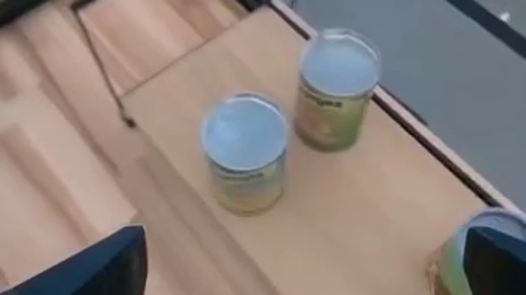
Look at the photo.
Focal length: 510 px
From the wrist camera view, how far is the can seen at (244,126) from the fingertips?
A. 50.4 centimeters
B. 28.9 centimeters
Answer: B.
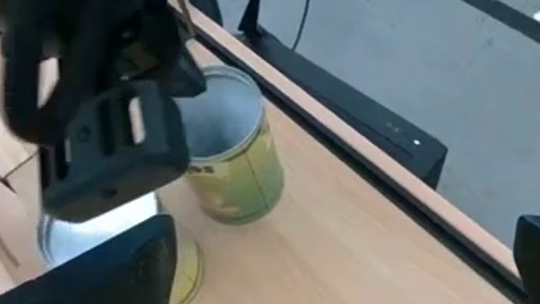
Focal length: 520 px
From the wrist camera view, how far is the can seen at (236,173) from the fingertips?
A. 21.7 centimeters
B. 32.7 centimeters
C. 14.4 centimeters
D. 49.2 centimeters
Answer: A.
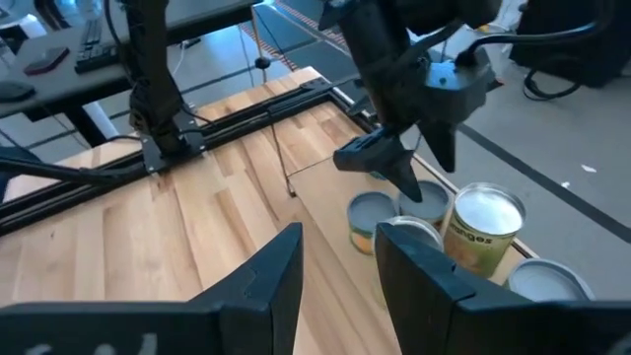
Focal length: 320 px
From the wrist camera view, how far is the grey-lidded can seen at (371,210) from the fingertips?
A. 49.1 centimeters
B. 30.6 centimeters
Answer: B.
